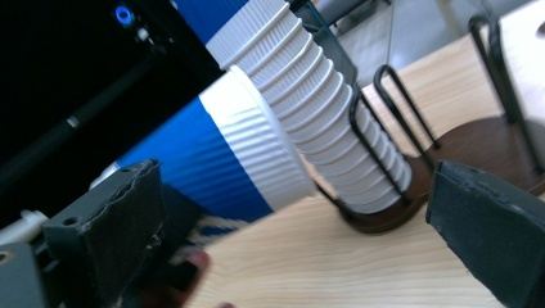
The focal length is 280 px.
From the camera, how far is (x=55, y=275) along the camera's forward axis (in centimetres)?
5.6

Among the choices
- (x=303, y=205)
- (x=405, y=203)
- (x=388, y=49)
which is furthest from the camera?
(x=388, y=49)

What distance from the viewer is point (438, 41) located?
1.723m

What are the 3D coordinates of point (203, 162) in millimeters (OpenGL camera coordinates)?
(-28, -3, -116)

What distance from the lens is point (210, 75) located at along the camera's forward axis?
1394 millimetres

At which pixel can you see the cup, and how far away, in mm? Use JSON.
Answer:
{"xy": [212, 154], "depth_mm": 115}

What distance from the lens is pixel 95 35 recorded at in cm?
115.1

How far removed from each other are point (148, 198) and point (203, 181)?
36 mm

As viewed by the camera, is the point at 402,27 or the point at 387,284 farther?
the point at 402,27

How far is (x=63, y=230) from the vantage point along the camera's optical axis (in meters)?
0.056

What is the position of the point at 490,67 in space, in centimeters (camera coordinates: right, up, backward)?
(18.4, 7.3, -23.3)

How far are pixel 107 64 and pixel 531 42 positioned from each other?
131.4cm

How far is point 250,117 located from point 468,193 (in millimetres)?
78

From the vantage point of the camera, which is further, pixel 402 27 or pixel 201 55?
pixel 402 27

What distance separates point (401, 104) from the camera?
0.415m

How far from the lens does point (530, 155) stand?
21.0 centimetres

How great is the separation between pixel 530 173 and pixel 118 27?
4.782 ft

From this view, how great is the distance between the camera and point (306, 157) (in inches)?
10.84
